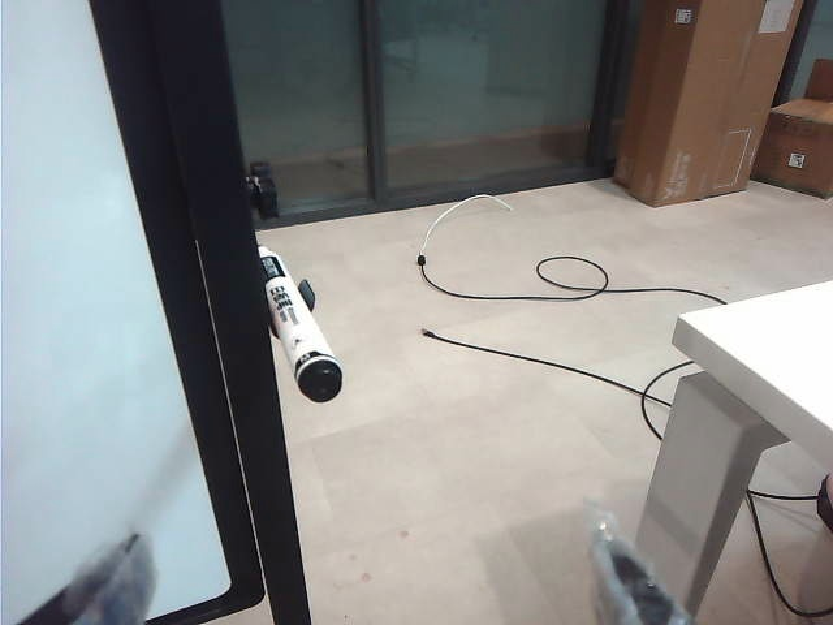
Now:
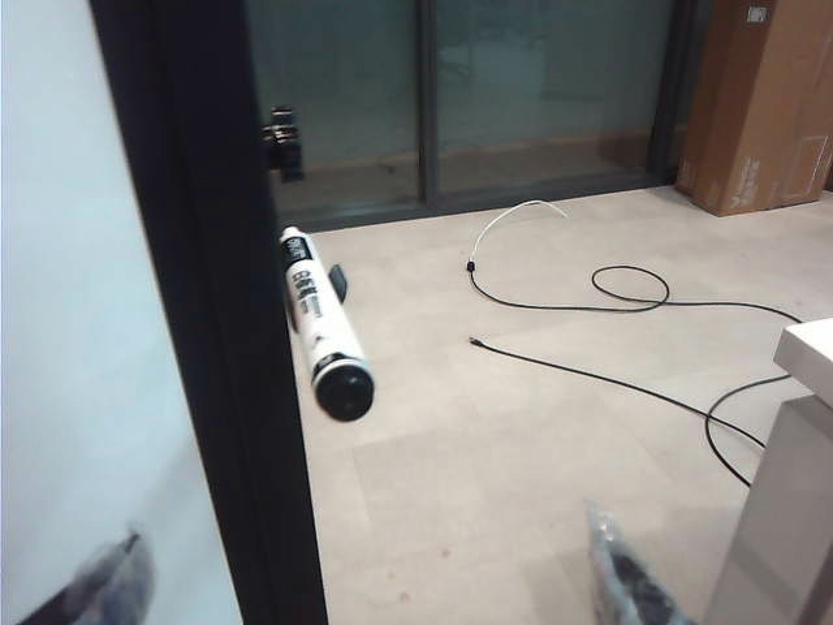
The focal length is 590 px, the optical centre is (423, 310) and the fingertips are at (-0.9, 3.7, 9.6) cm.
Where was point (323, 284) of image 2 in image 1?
[295, 296]
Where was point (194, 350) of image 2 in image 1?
[192, 354]
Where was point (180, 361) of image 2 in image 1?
[179, 362]
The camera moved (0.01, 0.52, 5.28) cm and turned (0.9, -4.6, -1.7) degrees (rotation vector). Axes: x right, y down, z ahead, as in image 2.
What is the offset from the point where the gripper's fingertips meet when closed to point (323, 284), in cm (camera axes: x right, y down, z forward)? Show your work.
In image 1: (295, 296)
Lens distortion: small
Corrected for the turn = (295, 296) rotated by (-0.9, 4.6, 1.7) degrees = (344, 302)
Parallax in x = 344 - 323 = 21 px
Pixels from centre = 344 - 423 = -79 px
Depth = (focal length * move right - pixels from centre * move ahead) / parallax = (590 * 0.01 - (-79) * 5.28) / 21 = (5.9 - (-417.12)) / 21 = 423.02 / 21 = 20.1 cm
Right of the camera = (x - centre x) * depth / focal length = (323 - 423) * 20.1 / 590 = -3.4 cm
Down from the camera = (y - centre y) * depth / focal length = (284 - 310) * 20.1 / 590 = -0.9 cm
Offset = (right, down, depth) - fingertips = (-3.4, -0.9, 20.1) - (-0.9, 3.7, 9.6) = (-2.5, -4.6, 10.5) cm
Between the fingers? no
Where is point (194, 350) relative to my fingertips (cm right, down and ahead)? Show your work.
In image 1: (192, 354)
Lens distortion: small
Corrected for the turn = (192, 354) rotated by (-0.9, 4.6, 1.7) degrees = (244, 356)
Parallax in x = 244 - 194 = 50 px
Pixels from centre = 244 - 423 = -179 px
Depth = (focal length * move right - pixels from centre * move ahead) / parallax = (590 * 0.01 - (-179) * 5.28) / 50 = (5.9 - (-945.12)) / 50 = 951.02 / 50 = 19.0 cm
Right of the camera = (x - centre x) * depth / focal length = (194 - 423) * 19.0 / 590 = -7.4 cm
Down from the camera = (y - centre y) * depth / focal length = (350 - 310) * 19.0 / 590 = 1.3 cm
Offset = (right, down, depth) - fingertips = (-7.4, 1.3, 19.0) - (-0.9, 3.7, 9.6) = (-6.5, -2.4, 9.4) cm
Between the fingers? no
